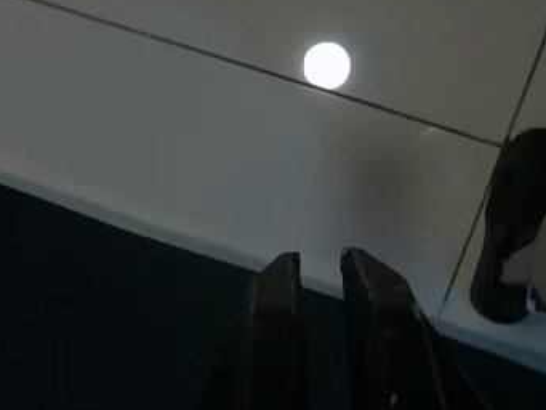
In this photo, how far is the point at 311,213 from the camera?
655 mm

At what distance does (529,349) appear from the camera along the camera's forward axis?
2.112ft

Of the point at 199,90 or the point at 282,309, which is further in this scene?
the point at 199,90

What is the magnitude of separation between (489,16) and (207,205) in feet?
1.074

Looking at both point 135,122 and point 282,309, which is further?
point 135,122

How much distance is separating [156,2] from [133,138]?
13.6 centimetres

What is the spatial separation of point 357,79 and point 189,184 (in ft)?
0.647

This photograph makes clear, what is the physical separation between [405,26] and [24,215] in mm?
429

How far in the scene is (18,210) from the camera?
68.2cm

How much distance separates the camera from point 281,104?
0.647 metres

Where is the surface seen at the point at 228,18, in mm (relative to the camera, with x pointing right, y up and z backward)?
(-44, 182, -638)

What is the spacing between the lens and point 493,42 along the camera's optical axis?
2.016ft

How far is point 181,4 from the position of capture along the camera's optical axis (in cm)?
64.1

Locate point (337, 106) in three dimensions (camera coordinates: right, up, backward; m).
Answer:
(0.063, 0.097, -0.641)

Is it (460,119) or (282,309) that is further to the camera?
(460,119)

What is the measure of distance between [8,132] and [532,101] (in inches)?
20.59

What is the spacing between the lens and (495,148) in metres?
0.632

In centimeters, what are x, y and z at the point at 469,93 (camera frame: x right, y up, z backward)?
(18.9, 10.7, -62.4)

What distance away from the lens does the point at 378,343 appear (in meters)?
0.077

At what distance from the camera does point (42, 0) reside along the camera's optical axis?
657 mm
